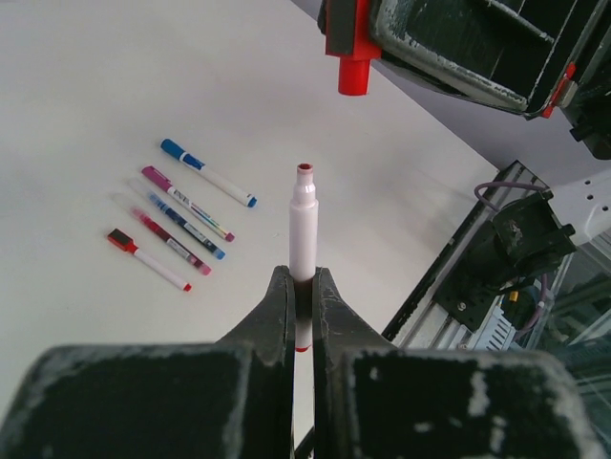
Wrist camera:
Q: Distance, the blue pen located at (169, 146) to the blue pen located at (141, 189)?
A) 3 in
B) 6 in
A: A
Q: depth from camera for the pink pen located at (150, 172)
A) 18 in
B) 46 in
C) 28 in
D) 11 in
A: A
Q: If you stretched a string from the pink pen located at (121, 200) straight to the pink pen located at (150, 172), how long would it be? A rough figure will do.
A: 2 in
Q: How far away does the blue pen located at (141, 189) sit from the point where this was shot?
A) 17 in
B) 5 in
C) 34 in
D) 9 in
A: A
